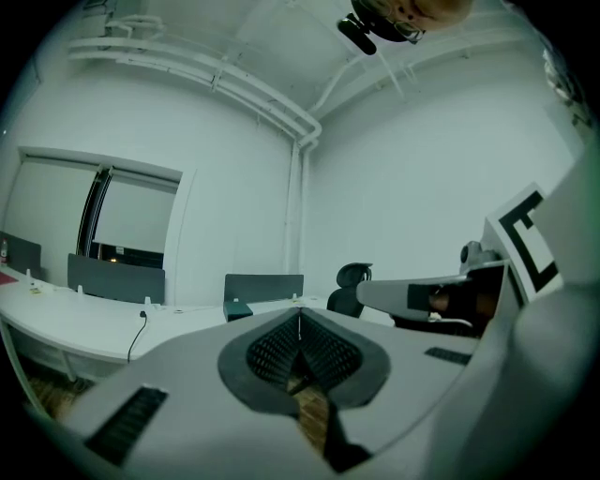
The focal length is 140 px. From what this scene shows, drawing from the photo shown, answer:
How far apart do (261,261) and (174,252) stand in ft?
2.462

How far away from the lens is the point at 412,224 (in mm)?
1001

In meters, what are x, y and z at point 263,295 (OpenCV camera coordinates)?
(-0.325, 0.510, 1.207)

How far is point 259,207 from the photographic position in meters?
1.389

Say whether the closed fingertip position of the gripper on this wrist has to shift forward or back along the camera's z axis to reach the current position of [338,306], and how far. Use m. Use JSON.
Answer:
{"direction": "forward", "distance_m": 0.661}

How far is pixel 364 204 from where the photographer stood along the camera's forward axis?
1337 millimetres

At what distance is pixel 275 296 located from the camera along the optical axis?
4.203 feet

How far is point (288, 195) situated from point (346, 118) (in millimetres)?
1419

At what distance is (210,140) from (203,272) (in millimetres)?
1226

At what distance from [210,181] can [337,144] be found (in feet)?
5.224

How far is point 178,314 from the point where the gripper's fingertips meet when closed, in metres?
1.023

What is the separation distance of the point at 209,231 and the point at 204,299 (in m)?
0.560

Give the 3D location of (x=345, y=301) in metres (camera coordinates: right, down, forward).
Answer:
(0.274, 0.374, 0.792)

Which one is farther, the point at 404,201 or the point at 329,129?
the point at 329,129

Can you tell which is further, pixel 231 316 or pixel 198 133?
pixel 198 133

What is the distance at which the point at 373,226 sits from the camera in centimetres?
124.6

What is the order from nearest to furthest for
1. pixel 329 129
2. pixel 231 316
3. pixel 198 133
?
pixel 231 316 < pixel 198 133 < pixel 329 129

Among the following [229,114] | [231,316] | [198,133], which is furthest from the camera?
[229,114]

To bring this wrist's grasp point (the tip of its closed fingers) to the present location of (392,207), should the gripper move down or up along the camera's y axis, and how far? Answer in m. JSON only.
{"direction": "up", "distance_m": 0.342}

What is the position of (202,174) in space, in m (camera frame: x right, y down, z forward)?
(-0.849, -0.562, 1.023)

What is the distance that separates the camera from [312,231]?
69.36 inches

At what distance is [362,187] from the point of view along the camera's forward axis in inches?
53.74

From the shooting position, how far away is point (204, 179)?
40.89 inches

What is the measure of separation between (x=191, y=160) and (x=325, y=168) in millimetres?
1522

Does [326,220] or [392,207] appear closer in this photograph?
[392,207]

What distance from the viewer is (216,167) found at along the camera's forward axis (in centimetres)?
110.6

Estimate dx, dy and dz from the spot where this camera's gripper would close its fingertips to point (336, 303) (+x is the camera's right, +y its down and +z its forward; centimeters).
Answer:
(19.6, 30.9, 63.9)
